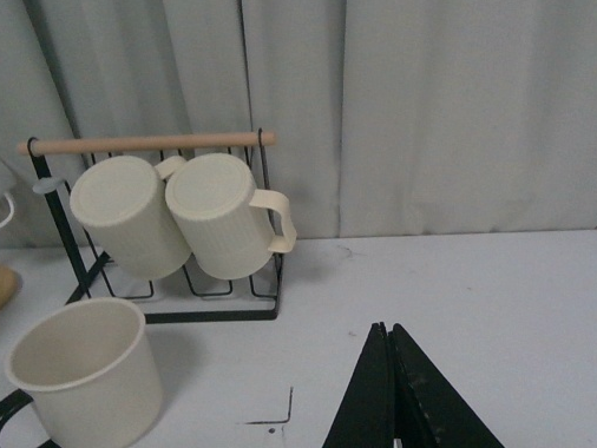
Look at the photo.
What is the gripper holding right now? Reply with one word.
Nothing
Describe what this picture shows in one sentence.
A black gripper reaches over a white table with a cream mug at the lower left and two more mugs upside down on a black wire rack with a wooden bar, in front of a pale curtain.
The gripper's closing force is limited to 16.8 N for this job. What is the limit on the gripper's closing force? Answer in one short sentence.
The closing force is limited to 16.8 N.
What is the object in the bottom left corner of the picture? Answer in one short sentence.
It is a cream-colored mug with a dark handle.
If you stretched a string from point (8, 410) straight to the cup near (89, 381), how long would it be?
5.6 centimeters
